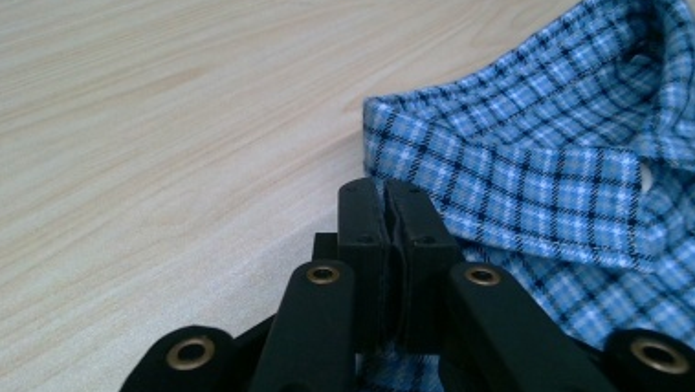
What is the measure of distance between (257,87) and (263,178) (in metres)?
0.047

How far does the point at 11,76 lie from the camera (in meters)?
0.167

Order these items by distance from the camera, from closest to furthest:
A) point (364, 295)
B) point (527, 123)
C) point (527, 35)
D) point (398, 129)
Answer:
1. point (364, 295)
2. point (398, 129)
3. point (527, 123)
4. point (527, 35)

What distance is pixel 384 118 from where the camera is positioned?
0.099 meters

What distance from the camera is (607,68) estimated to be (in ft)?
0.519

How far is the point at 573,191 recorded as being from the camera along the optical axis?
4.33 inches

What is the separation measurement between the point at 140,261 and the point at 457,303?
99mm

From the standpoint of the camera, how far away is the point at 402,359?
0.281ft

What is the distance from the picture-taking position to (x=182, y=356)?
60 mm

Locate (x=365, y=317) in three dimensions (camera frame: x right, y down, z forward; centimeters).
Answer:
(0.4, 2.4, 7.7)

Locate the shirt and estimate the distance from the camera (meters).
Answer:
(551,174), 0.106 meters

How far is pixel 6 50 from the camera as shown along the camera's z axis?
0.177 meters

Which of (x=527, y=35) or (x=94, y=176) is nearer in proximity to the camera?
(x=94, y=176)

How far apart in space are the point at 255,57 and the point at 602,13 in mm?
142

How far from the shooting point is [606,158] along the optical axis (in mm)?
98

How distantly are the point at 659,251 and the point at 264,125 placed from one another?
0.419 feet

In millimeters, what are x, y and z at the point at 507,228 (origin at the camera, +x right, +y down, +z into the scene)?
(38, 8, 96)

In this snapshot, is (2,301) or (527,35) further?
(527,35)
